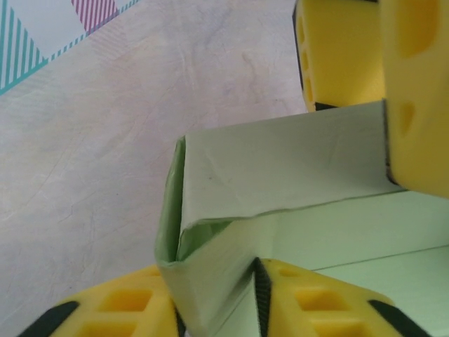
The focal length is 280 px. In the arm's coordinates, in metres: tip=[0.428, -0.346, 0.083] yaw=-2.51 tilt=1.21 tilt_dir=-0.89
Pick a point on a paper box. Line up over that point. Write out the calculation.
Paper box: pixel (280, 169)
Spot straight below the gripper: (222, 273)
Gap right in the image ≈ 0.020 m
Gap up in the image ≈ 0.012 m
Image right, in the arm's axes = (cos(yaw), sin(yaw)) = (cos(-2.51), sin(-2.51)) = (-0.807, -0.590)
Image up, in the arm's axes = (-sin(yaw), cos(yaw)) = (0.590, -0.807)
Move = gap right × image right + gap up × image up = 0.020 × (-0.807, -0.590) + 0.012 × (0.590, -0.807) = (-0.009, -0.021) m
New position = tip + move = (0.428, -0.346) + (-0.009, -0.021) = (0.419, -0.367) m
Distance to move = √((-0.009)² + (-0.021)²) = 0.023 m
Already lined up (within 0.02 m)? 0.023 ≥ 0.02, so no
